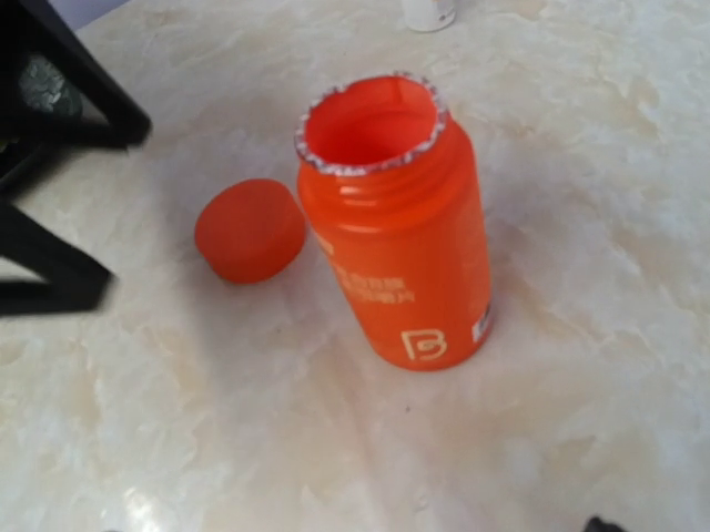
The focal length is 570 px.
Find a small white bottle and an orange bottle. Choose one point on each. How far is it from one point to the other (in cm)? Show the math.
Small white bottle: pixel (425, 16), depth: about 33.7 cm
Orange bottle: pixel (388, 182), depth: about 13.7 cm
Gap in the image plane: about 14.2 cm
Depth gap = 33.7 - 13.7 = 20.0 cm
Distance = sqrt(gap in the image plane^2 + depth gap^2) = sqrt(14.2^2 + 20.0^2) = 24.5 cm
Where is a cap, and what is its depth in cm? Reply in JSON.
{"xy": [250, 232], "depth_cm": 25.7}
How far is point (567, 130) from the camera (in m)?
0.267
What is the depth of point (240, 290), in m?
0.261
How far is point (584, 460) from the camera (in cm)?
17.8
